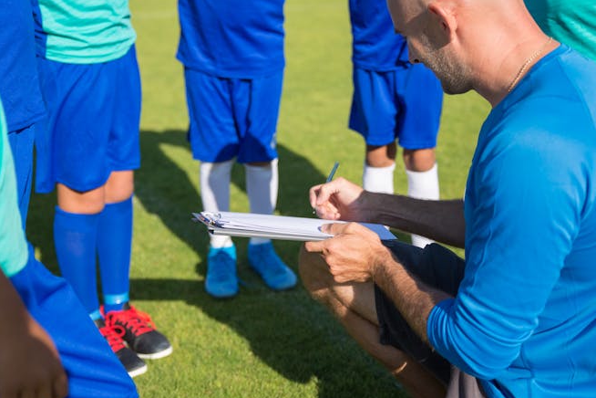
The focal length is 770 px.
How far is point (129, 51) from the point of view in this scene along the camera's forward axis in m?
3.15

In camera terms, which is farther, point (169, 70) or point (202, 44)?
point (169, 70)

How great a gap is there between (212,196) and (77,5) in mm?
1278

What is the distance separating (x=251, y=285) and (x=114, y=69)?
1.31 metres

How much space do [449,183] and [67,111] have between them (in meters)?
2.94

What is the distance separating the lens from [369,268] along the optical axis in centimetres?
212

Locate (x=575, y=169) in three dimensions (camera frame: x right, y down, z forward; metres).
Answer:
(0.55, -0.06, 1.52)

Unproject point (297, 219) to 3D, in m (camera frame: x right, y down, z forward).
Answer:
(0.00, 0.06, 2.30)

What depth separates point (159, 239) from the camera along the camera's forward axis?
14.7 ft

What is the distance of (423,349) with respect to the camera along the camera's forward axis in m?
2.13

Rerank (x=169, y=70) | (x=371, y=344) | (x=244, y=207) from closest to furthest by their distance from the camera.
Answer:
(x=371, y=344), (x=244, y=207), (x=169, y=70)

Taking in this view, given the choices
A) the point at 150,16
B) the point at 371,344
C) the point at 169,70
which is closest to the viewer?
the point at 371,344

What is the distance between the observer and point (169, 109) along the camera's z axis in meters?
7.28

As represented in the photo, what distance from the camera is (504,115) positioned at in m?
1.64

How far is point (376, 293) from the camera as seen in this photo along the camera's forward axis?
88.3 inches

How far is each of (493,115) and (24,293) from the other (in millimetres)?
1063

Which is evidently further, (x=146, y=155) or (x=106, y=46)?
(x=146, y=155)

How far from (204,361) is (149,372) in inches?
8.7

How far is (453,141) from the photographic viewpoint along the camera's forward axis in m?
6.15

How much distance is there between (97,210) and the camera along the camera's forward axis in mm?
3100

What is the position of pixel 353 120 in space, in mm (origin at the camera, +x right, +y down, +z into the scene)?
(288, -407, 4003)

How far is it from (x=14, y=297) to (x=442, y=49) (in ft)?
3.62

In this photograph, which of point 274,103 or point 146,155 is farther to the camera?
point 146,155
